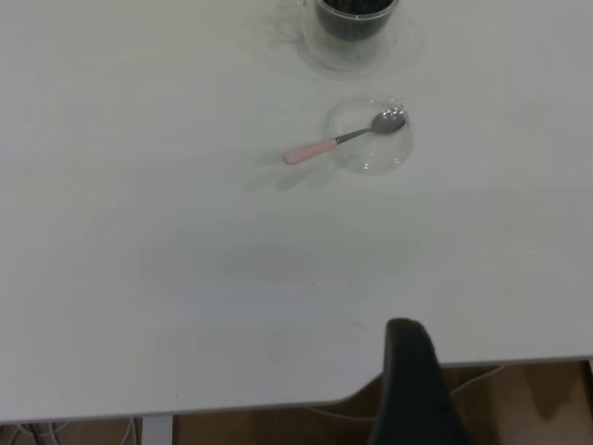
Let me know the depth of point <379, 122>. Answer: 557 mm
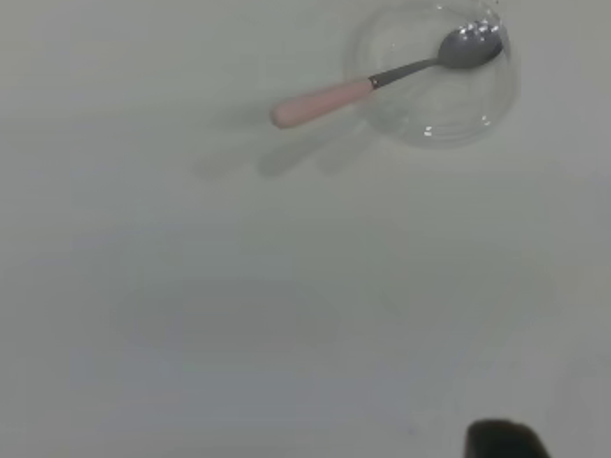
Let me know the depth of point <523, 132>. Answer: 542 mm
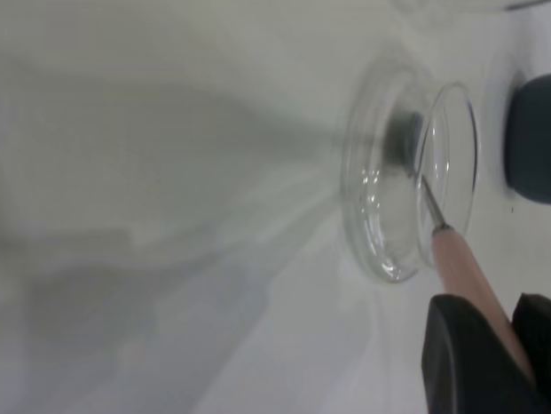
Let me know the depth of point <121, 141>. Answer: 119 mm
